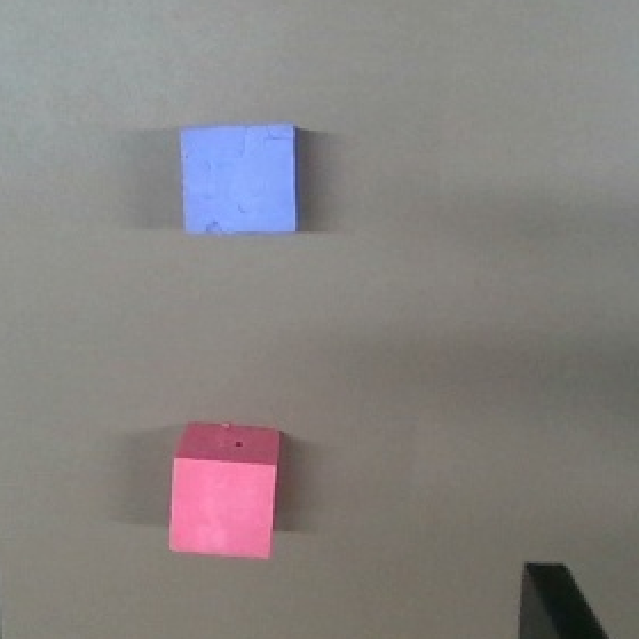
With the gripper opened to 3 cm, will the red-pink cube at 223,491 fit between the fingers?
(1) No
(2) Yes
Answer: (1) No
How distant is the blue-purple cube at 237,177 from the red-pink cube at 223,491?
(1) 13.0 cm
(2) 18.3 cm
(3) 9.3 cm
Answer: (2) 18.3 cm
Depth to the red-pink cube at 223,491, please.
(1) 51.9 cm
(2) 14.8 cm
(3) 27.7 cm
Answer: (1) 51.9 cm
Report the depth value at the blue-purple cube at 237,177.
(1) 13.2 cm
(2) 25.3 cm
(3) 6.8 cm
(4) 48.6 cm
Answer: (4) 48.6 cm
